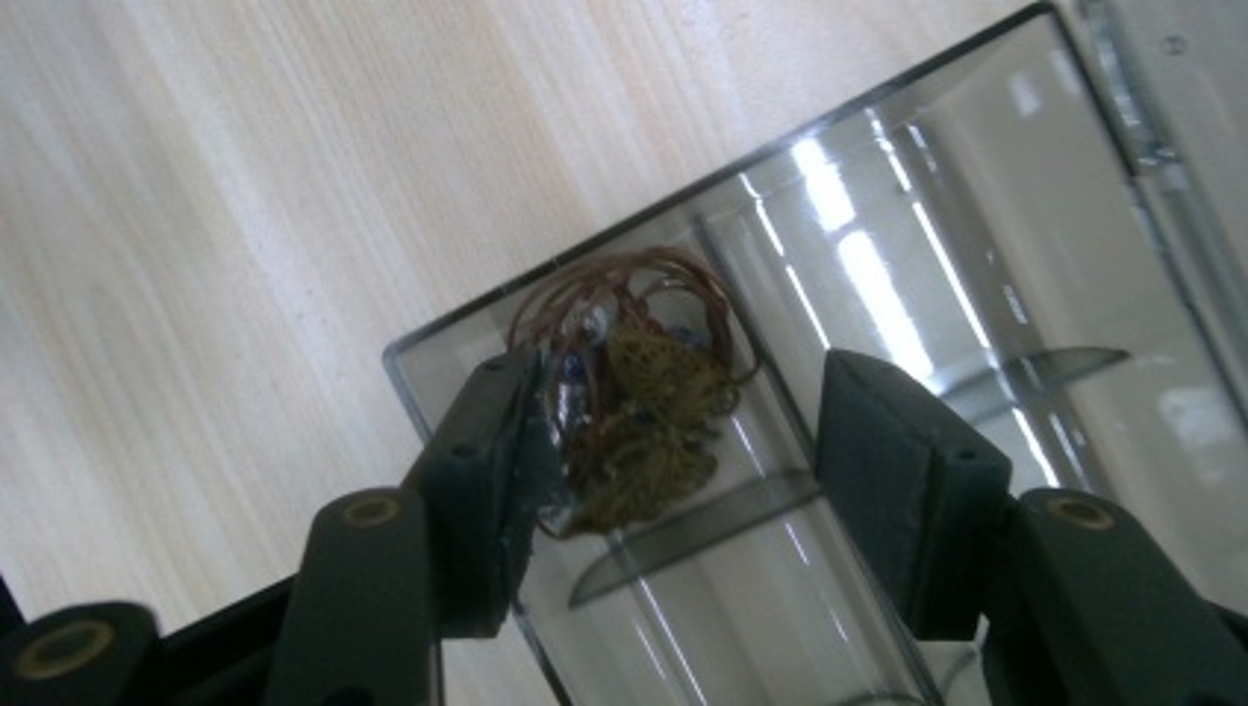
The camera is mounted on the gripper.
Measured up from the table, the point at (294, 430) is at 0.0 centimetres.
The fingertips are 4.2 centimetres off the table.
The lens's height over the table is 15.4 centimetres.
